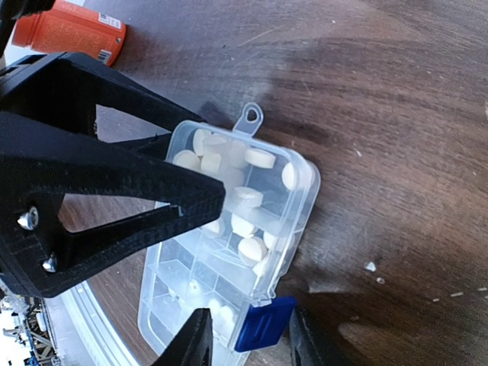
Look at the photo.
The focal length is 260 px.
Q: Which answer, left or right, is the mistaken side of the gripper where the orange bottle located at (70, 27) sits in the camera view?
A: right
Q: Hit the orange bottle located at (70, 27) sideways toward the farthest side edge of the frame. Which way is that, left or right?
A: right
